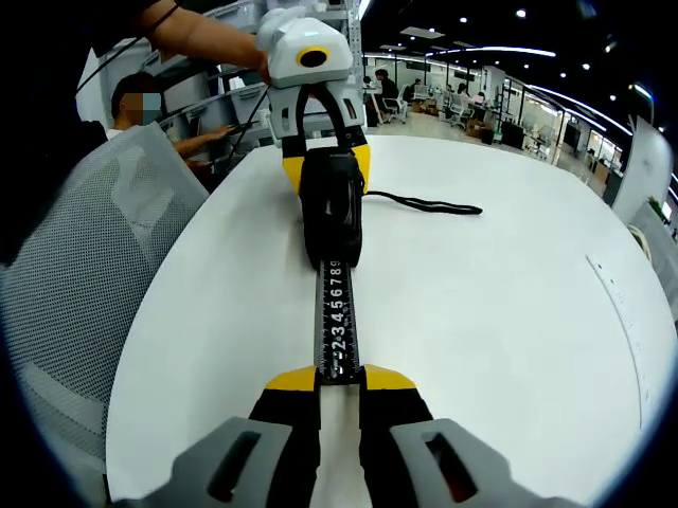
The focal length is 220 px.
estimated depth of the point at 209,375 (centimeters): 12.1
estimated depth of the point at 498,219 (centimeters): 23.0
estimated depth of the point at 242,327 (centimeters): 14.9
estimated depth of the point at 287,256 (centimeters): 19.9
